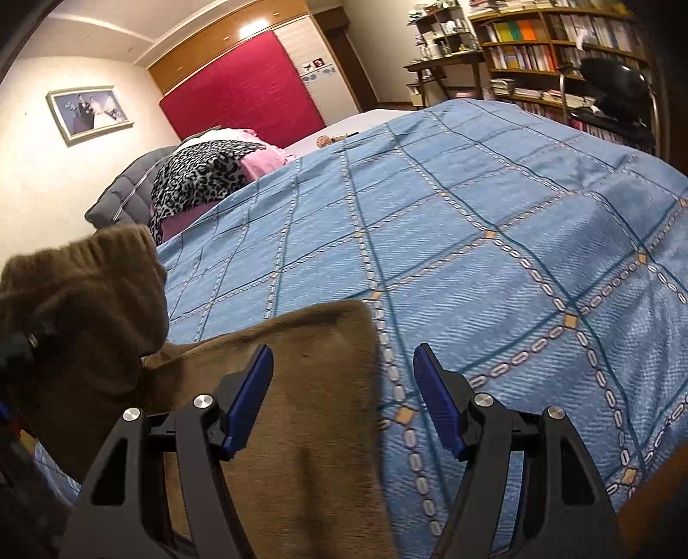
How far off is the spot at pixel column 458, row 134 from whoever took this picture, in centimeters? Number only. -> 46.5
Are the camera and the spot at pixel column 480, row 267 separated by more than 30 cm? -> nope
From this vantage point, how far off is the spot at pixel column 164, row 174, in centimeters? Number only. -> 124.8
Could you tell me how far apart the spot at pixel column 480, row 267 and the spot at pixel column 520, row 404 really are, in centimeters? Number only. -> 12.6
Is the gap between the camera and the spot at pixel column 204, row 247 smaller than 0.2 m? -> nope
